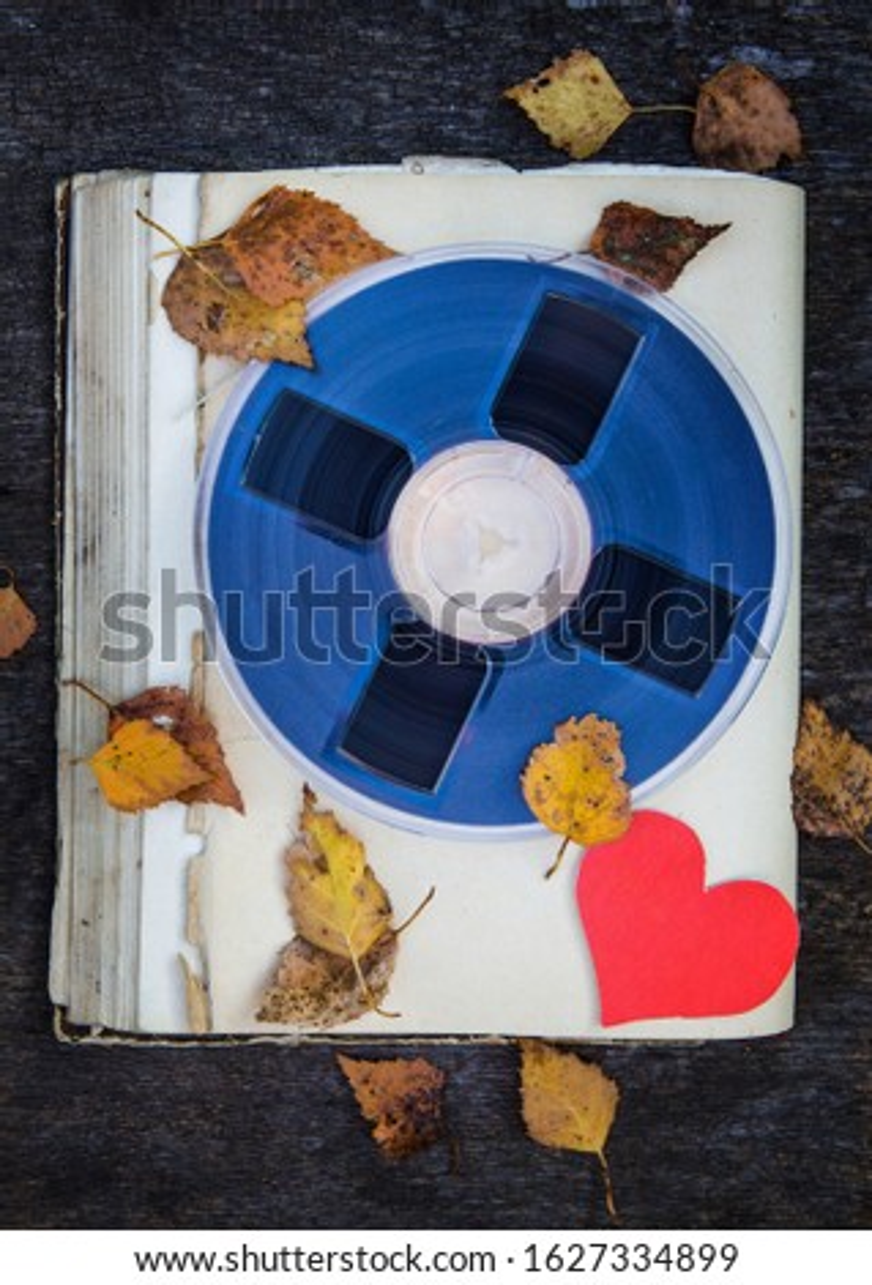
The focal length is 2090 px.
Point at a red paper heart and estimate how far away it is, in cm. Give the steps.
Location: (679, 928)
Opposite edges: (583, 868), (774, 991)
Size in the image = √((774 - 583)² + (991 - 868)²) = 227 px
Real size ≈ 7.0 cm
Distance from the camera = focal length · real size / size in the image = 2090 · 7.0 / 227 = 64.4 cm
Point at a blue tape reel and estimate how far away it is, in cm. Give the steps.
Location: (460, 477)
Opposite edges: (220, 641), (766, 427)
Size in the image = √((766 - 220)² + (641 - 427)²) = 586 px
Real size ≈ 17.9 cm
Distance from the camera = focal length · real size / size in the image = 2090 · 17.9 / 586 = 63.8 cm
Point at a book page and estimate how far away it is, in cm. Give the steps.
Location: (504, 887)
Opposite edges: (446, 1034), (627, 173)
Size in the image = √((627 - 446)² + (1034 - 173)²) = 880 px
Real size ≈ 27.2 cm
Distance from the camera = focal length · real size / size in the image = 2090 · 27.2 / 880 = 64.6 cm
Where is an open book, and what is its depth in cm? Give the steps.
Location: (493, 898)
Opposite edges: (337, 176), (485, 1029)
Size in the image = √((485 - 337)² + (1029 - 176)²) = 866 px
Real size ≈ 26.7 cm
Distance from the camera = focal length · real size / size in the image = 2090 · 26.7 / 866 = 64.4 cm
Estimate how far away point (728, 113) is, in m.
0.65
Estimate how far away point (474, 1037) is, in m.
0.66
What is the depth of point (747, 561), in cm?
64.1
